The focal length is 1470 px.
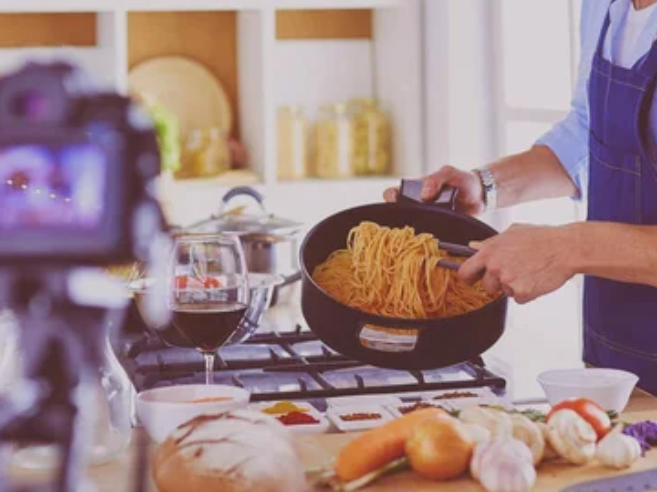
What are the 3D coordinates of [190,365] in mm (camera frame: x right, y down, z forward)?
(-195, 169, 2088)

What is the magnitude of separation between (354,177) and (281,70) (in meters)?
0.45

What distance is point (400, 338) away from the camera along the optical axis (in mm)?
1916

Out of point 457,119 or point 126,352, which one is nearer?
point 126,352

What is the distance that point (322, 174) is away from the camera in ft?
15.9

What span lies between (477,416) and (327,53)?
3.63 m

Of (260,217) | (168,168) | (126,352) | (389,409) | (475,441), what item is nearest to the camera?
(475,441)

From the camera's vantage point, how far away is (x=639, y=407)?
1906 millimetres

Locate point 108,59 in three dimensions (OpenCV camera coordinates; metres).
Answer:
(-0.71, -0.60, 4.74)

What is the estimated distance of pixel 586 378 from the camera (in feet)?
5.93

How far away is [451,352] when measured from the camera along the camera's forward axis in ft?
6.35

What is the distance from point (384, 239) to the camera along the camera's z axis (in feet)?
7.00

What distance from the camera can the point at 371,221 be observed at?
225 centimetres

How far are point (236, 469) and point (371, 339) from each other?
63 centimetres

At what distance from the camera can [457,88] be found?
4.61m

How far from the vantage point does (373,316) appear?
192 cm

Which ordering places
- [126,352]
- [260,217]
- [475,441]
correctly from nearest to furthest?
[475,441] → [126,352] → [260,217]

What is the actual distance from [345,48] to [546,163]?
7.80 ft

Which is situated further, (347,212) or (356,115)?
(356,115)

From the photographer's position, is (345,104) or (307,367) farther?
(345,104)

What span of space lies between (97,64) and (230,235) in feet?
9.99

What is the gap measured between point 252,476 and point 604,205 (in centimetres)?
124

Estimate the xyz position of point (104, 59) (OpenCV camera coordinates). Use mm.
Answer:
(-725, -607, 4779)
